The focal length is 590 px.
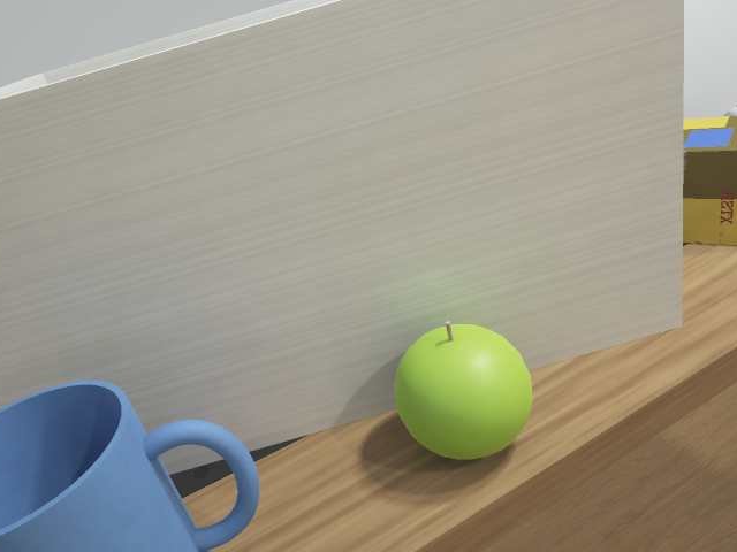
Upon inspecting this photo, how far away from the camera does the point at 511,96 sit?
0.280 meters

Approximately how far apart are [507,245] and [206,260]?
15.5 cm

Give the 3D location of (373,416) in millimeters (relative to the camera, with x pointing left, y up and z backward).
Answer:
(-3, -83, -348)

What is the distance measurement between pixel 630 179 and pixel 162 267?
241mm

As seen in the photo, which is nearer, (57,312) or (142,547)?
(142,547)

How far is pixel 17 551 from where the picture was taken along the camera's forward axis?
0.190 m

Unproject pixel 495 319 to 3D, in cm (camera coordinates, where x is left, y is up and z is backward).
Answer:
(-7.1, -2.4, -33.3)

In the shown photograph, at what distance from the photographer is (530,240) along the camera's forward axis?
0.315 m

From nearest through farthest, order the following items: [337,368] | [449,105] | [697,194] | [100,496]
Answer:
[100,496]
[449,105]
[337,368]
[697,194]

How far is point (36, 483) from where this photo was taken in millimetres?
270

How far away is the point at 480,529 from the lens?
283 millimetres

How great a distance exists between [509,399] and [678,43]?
184mm

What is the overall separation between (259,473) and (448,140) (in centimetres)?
20.6

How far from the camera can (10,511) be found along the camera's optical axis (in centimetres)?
26.1

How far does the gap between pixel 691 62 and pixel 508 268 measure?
28.4 centimetres

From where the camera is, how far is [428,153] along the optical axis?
11.25 inches

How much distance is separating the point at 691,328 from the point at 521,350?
10.2 cm

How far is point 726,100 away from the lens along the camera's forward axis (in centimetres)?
48.8

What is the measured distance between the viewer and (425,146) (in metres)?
0.284

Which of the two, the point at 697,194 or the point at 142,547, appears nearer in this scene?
the point at 142,547

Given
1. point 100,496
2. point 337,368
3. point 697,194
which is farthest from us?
point 697,194

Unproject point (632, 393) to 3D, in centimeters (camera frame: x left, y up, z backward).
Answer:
(-13.9, -6.2, -31.8)

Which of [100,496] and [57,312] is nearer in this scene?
[100,496]
